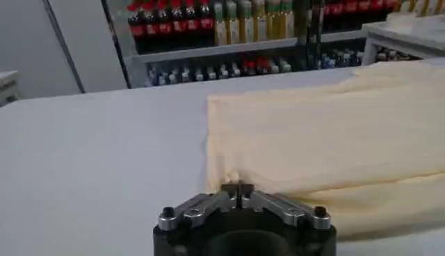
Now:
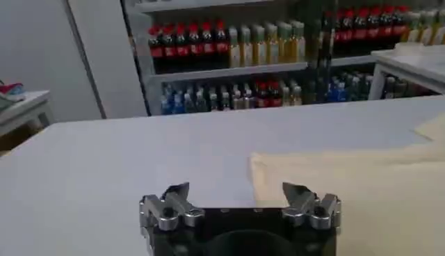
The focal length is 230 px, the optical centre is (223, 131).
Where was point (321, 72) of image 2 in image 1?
[311, 49]
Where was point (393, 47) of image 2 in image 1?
[384, 20]
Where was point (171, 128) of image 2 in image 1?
[146, 99]
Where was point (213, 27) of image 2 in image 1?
[196, 2]
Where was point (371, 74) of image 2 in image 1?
[361, 50]
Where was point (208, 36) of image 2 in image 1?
[192, 12]
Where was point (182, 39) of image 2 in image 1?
[164, 15]
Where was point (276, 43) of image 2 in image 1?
[264, 18]
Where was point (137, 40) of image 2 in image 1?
[115, 18]
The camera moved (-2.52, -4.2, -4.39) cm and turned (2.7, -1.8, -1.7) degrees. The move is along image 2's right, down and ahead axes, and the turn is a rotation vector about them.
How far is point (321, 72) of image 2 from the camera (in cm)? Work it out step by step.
Same point in image 1: (311, 49)
Lens distortion: small
Corrected for the turn = (311, 49) rotated by (-2.7, 1.8, 1.7) degrees = (320, 63)
Disparity in y = 63 − 72 = -9 px, too small to triangulate
Estimated depth ≈ 122.3 cm
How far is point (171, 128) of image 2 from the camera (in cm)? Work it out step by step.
Same point in image 1: (146, 99)
Lens distortion: small
Corrected for the turn = (146, 99) rotated by (-2.7, 1.8, 1.7) degrees = (155, 108)
Disparity in y = 108 − 128 = -20 px
Pixels from centre = 108 − 131 = -23 px
Depth = (focal length × move down − pixels from centre × move ahead) / disparity = (230 × (-4.2) − (-23) × (-4.39)) / (-20) = (-966 − 100.97) / (-20) = -1066.97 / (-20) = 53.3 cm
